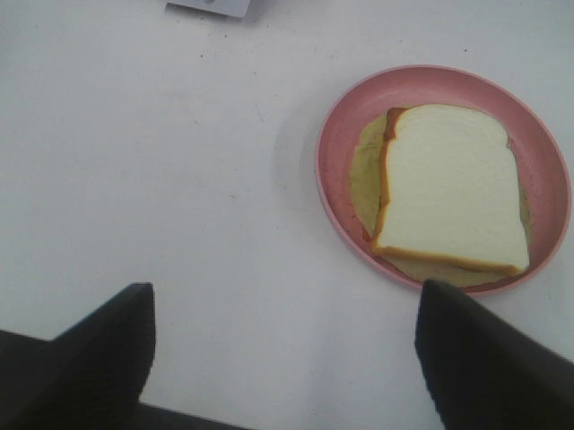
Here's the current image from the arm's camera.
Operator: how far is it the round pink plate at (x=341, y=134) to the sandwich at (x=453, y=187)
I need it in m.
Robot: 0.105 meters.
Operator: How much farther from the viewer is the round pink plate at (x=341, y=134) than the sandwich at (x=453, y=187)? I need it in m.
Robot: 0.054 meters.
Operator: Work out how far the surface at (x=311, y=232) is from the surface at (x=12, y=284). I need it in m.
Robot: 0.229 meters.
